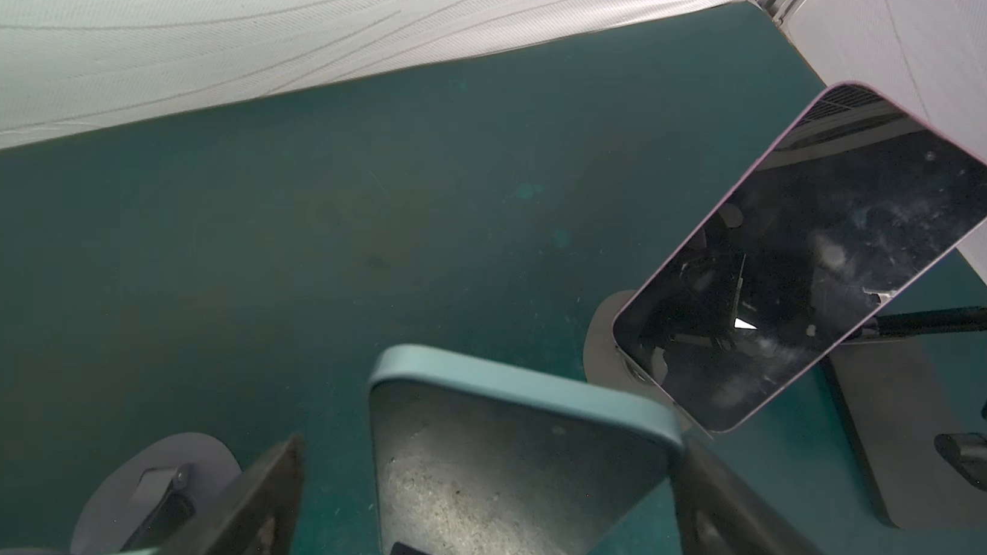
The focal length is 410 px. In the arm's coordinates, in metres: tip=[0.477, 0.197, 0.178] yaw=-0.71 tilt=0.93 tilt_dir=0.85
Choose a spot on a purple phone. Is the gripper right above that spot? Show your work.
Purple phone: pixel (860, 198)
Going straight down, the gripper lands at: (483, 461)
Gap right in the picture ≈ 0.152 m
Gap up in the picture ≈ 0.086 m
Picture right, in the arm's axes = (cos(yaw), sin(yaw)) = (cos(-0.71), sin(-0.71)) = (0.758, -0.652)
Picture up, in the arm's axes = (-sin(yaw), cos(yaw)) = (0.652, 0.758)
Move = gap right × picture right + gap up × picture up = 0.152 × (0.758, -0.652) + 0.086 × (0.652, 0.758) = (0.171, -0.034) m
Target = tip + move = (0.477, 0.197) + (0.171, -0.034) = (0.648, 0.163) m
Distance to move = √(0.171² + (-0.034)²) = 0.174 m
Lined up (within 0.02 m)? 0.174 ≥ 0.02, so no
